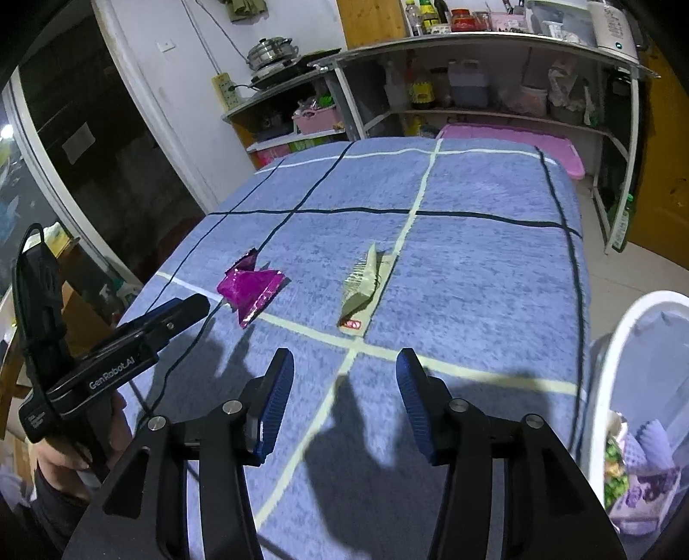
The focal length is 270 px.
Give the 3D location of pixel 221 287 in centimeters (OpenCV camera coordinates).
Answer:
(-11.5, -0.2, 23.6)

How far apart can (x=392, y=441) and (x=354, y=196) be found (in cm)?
27.7

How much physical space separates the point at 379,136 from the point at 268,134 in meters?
0.60

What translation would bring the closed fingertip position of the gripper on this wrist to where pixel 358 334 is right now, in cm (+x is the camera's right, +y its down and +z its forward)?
(1.0, -0.5, 6.2)

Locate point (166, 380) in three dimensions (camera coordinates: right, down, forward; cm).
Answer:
(-18.4, 9.4, 22.1)

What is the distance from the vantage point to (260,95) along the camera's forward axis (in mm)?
907

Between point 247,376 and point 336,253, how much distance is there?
0.14m

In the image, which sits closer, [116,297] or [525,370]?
[525,370]

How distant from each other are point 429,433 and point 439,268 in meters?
0.16

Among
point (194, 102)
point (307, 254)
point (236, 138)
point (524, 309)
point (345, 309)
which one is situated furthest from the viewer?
point (236, 138)

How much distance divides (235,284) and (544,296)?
25.6 cm

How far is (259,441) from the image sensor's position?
0.07 metres

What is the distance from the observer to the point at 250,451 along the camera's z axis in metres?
0.06

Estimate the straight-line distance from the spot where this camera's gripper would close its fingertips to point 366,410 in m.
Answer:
0.05

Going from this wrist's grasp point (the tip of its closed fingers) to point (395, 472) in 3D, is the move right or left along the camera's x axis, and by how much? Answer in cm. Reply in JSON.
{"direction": "right", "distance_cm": 2.8}

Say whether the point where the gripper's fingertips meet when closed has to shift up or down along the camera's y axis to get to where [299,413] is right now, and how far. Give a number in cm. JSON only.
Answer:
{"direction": "down", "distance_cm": 4.7}

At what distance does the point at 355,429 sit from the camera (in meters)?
0.15

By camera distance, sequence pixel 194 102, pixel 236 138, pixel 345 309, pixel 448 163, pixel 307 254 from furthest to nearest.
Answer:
1. pixel 236 138
2. pixel 194 102
3. pixel 448 163
4. pixel 307 254
5. pixel 345 309

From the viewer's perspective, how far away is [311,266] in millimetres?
258

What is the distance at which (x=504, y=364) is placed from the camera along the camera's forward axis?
137 millimetres

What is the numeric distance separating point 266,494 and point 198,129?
1.47 metres

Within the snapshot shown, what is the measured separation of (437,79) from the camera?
0.79 metres

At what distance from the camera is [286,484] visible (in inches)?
5.20

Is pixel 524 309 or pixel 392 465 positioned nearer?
pixel 392 465

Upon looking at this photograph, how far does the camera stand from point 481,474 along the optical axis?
46 millimetres

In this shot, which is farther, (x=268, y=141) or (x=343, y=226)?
(x=268, y=141)

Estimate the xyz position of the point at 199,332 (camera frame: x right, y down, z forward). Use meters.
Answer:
(-0.154, 0.046, 0.253)
